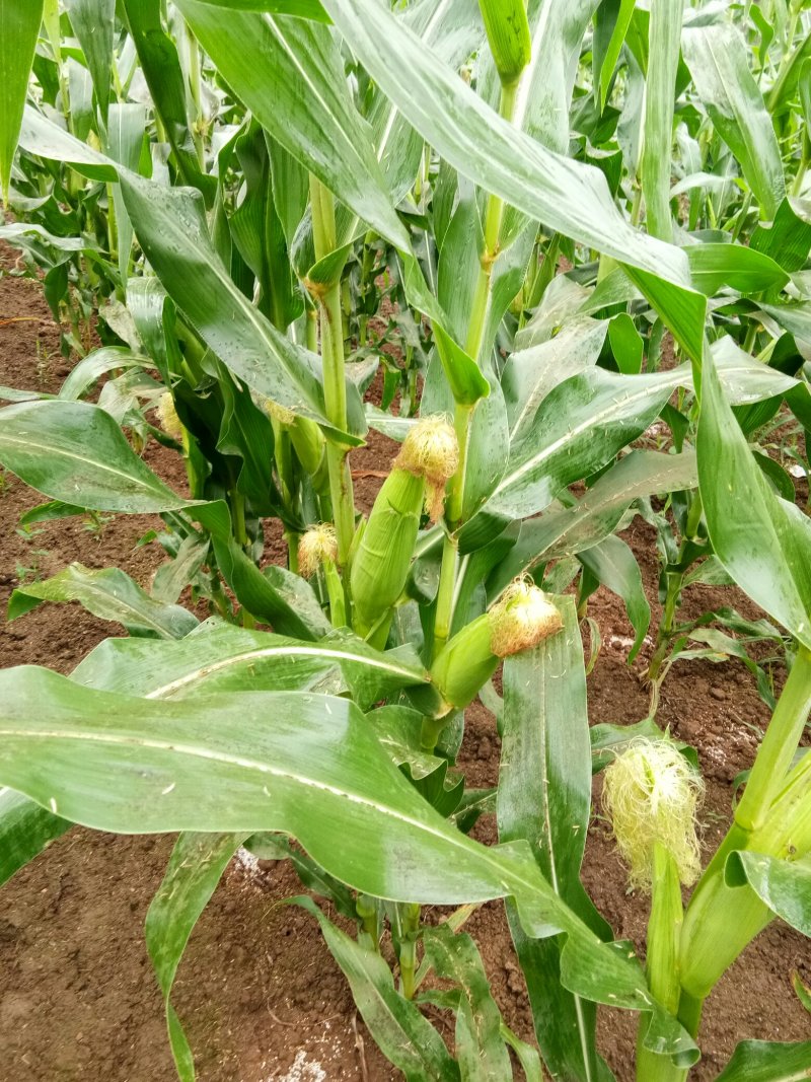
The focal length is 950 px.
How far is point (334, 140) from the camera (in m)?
0.702
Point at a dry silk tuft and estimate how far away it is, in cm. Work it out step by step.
Location: (653, 808)
Endpoints: (645, 740), (649, 889)
Size in the image = √((649 − 645)² + (889 − 740)²) = 149 px
True size ≈ 12.0 cm
Distance = focal length × true size / size in the image = 950 × 12.0 / 149 = 76.5 cm
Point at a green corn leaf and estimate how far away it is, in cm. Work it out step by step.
Location: (246, 665)
Endpoints: (78, 665), (422, 668)
Size in the image = √((422 − 78)² + (668 − 665)²) = 344 px
True size ≈ 29.1 cm
Distance = focal length × true size / size in the image = 950 × 29.1 / 344 = 80.4 cm
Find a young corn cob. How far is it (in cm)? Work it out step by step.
Location: (401, 520)
Endpoints: (358, 633), (442, 419)
Size in the image = √((442 − 358)² + (633 − 419)²) = 230 px
True size ≈ 21.7 cm
Distance = focal length × true size / size in the image = 950 × 21.7 / 230 = 89.6 cm
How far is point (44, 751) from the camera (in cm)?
58.3
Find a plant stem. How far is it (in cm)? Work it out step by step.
Location: (459, 409)
Endpoints: (434, 656), (516, 80)
Size in the image = √((516 − 434)² + (656 − 80)²) = 582 px
True size ≈ 51.5 cm
Distance = focal length × true size / size in the image = 950 × 51.5 / 582 = 84.1 cm
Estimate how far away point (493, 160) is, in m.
0.552
